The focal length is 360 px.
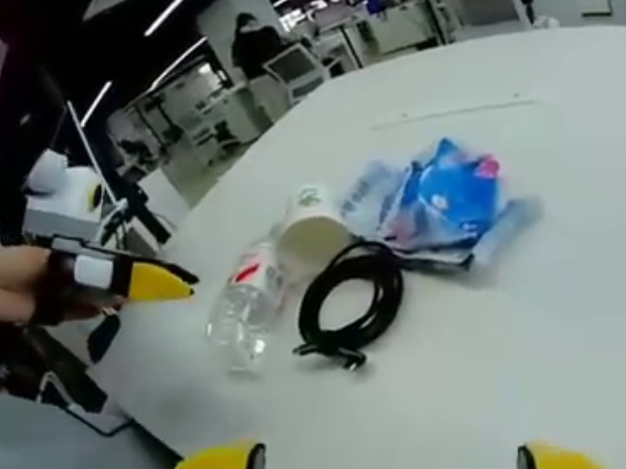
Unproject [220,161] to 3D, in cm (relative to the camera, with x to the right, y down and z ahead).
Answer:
(-123.4, -97.6, 451.0)

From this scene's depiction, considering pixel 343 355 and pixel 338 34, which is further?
pixel 338 34

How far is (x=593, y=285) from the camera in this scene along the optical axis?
19.5 cm

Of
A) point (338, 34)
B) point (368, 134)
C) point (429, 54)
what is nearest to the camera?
point (368, 134)

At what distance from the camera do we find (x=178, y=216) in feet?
7.14

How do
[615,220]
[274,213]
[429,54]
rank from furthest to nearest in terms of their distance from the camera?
[429,54], [274,213], [615,220]

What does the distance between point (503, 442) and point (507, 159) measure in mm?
314

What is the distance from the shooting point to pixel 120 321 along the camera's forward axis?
620mm

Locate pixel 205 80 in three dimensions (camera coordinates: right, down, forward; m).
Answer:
(-1.758, -2.415, 5.013)

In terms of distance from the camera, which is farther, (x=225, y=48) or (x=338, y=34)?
(x=225, y=48)

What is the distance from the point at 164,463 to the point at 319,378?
0.686ft

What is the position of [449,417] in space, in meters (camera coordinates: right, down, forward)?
(0.083, 0.115, 0.190)

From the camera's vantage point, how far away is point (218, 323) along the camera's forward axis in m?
0.34

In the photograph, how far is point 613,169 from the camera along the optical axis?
10.30 inches

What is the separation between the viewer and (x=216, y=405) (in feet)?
1.02

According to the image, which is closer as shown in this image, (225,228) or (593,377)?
(593,377)

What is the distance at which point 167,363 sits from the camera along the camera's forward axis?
0.41m

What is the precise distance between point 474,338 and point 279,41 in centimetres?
304.9

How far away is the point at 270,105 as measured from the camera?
3539mm

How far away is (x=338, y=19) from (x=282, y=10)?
7.102 ft

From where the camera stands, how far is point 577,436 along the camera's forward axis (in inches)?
5.26

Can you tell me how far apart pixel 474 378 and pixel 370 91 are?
2.578 ft

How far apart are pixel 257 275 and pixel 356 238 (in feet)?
0.35
